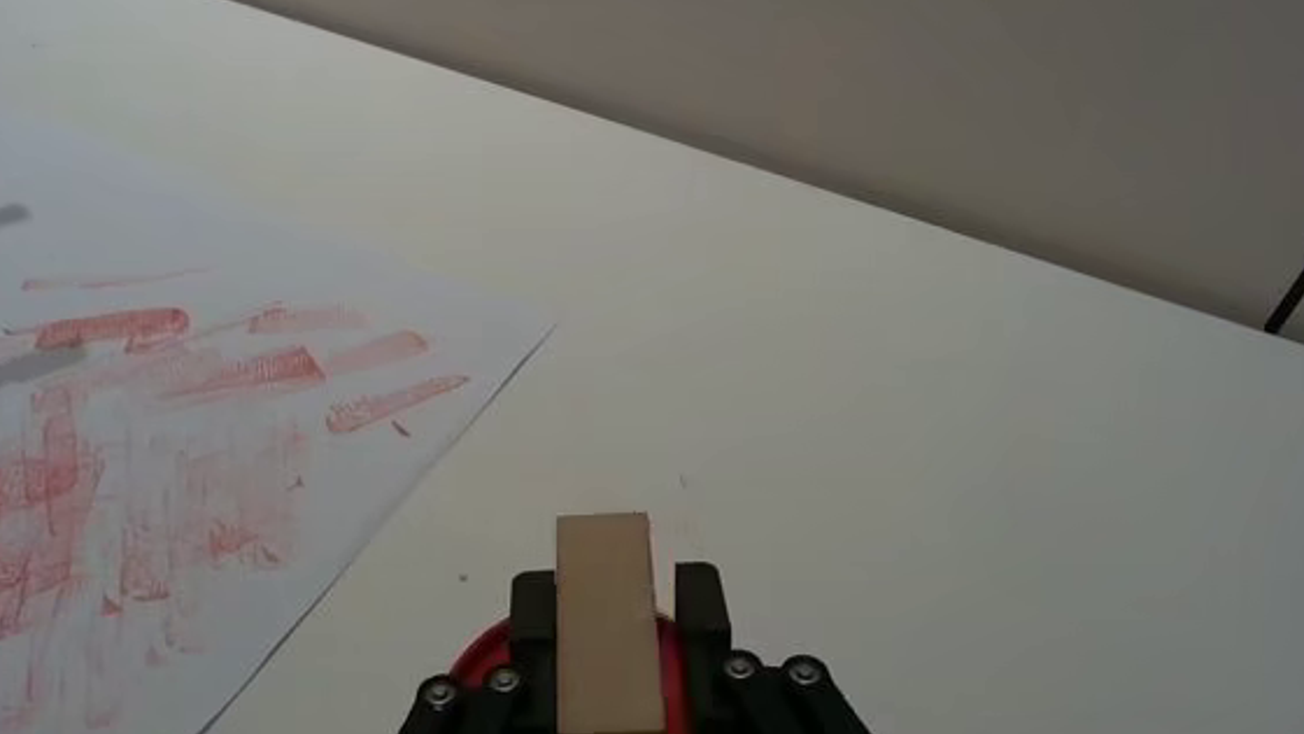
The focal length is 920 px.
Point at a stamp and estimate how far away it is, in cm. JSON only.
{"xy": [611, 651], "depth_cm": 14.6}
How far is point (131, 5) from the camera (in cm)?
44.7
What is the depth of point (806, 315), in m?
0.298
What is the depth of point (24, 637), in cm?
19.6
